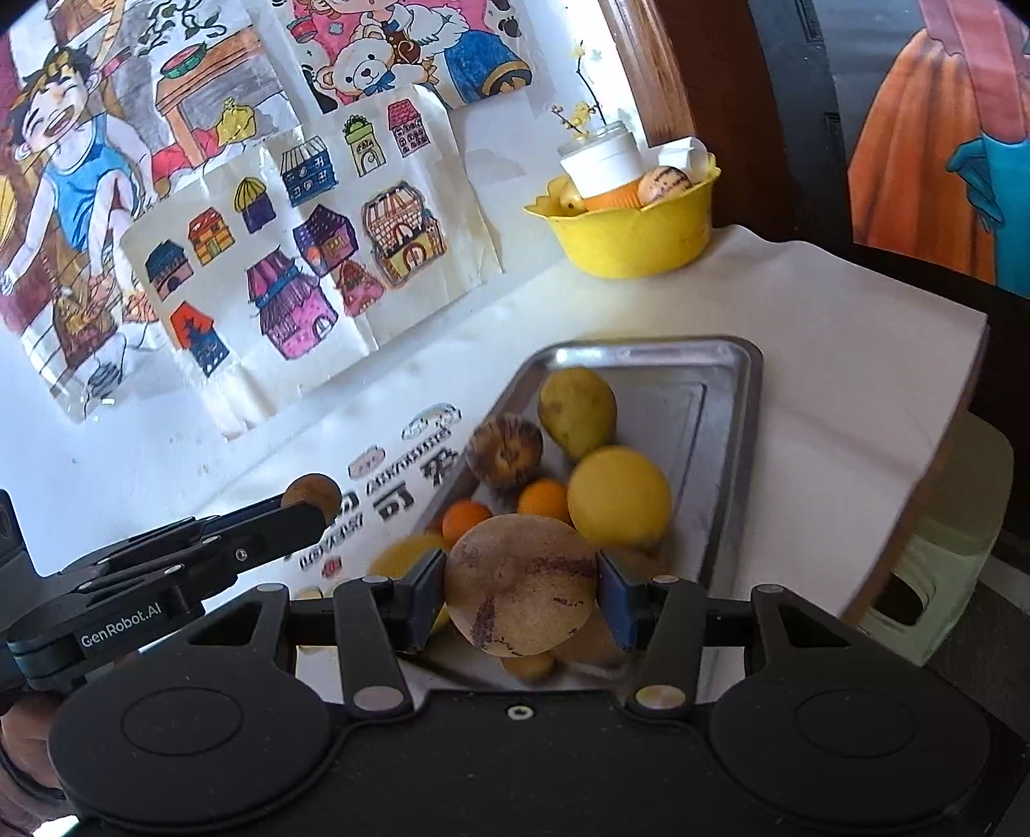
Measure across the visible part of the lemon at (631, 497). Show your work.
Physical size ≈ 5.4 cm
Endpoints: (568, 494), (671, 499)
Size in the image = √((671 − 568)² + (499 − 494)²) = 103 px
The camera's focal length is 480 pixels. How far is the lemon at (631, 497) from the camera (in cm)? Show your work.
Depth = focal length × physical size / size in the image = 480 × 5.4 / 103 = 25.2 cm
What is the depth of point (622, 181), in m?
0.416
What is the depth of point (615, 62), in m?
0.434
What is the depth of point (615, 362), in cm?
38.6
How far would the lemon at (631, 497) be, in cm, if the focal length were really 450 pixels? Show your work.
Depth = focal length × physical size / size in the image = 450 × 5.4 / 103 = 23.6 cm
